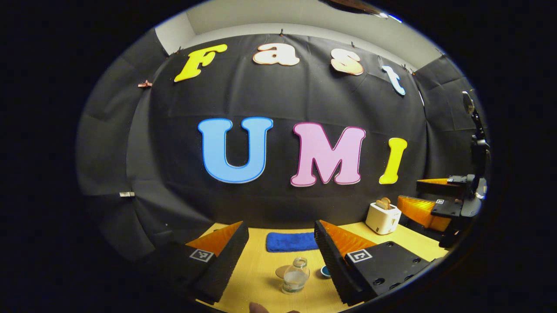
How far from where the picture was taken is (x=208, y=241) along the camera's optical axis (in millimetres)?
90

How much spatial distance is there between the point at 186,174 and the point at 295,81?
69.9 centimetres

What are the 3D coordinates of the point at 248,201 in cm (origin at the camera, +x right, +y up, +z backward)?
(-14.9, -21.6, -59.4)

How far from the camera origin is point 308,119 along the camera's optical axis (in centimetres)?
56.1

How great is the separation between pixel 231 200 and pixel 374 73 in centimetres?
111.5

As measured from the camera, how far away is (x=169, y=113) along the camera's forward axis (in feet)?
1.644

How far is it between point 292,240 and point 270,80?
2.659 ft

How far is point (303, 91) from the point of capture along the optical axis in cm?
54.8

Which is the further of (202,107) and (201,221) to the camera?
(201,221)

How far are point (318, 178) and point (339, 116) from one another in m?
0.327

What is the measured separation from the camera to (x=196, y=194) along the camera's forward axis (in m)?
0.573

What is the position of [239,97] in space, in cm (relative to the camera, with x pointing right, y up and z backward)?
(-17.7, 30.0, -52.8)

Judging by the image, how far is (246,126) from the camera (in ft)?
1.772

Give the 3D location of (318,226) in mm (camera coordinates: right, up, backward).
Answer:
(40, -82, -132)

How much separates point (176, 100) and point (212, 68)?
0.838ft

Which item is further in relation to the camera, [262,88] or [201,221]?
[201,221]

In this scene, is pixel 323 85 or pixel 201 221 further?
pixel 201 221

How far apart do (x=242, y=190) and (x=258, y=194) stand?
0.243ft

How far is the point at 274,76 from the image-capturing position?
0.529 meters

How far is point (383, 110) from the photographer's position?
1.871 feet

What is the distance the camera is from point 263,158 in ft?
1.830
